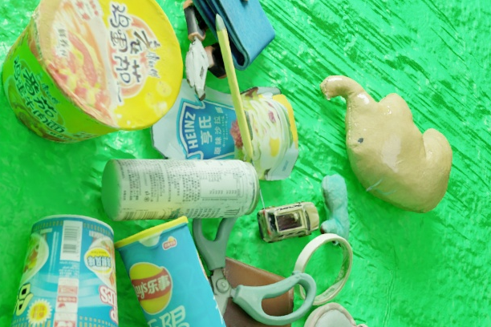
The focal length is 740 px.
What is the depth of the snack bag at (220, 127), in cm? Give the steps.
Edge pixels: (151, 127), (297, 159)
Actual size ≈ 16.1 cm
Apparent size = √((297 − 151)² + (159 − 127)²) = 149 px
Depth = focal length × actual size / apparent size = 740 × 16.1 / 149 = 80.0 cm
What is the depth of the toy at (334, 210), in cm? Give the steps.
Edge pixels: (336, 173), (334, 234)
Actual size ≈ 7.3 cm
Apparent size = √((336 − 334)² + (234 − 173)²) = 61 px
Depth = focal length × actual size / apparent size = 740 × 7.3 / 61 = 88.6 cm
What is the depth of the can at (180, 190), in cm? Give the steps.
Edge pixels: (101, 189), (258, 189)
Actual size ≈ 15.2 cm
Apparent size = 258 − 101 = 157 px
Depth = focal length × actual size / apparent size = 740 × 15.2 / 157 = 71.6 cm
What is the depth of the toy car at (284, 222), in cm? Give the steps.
Edge pixels: (258, 225), (319, 216)
Actual size ≈ 7.0 cm
Apparent size = √((319 − 258)² + (225 − 216)²) = 62 px
Depth = focal length × actual size / apparent size = 740 × 7.0 / 62 = 83.5 cm
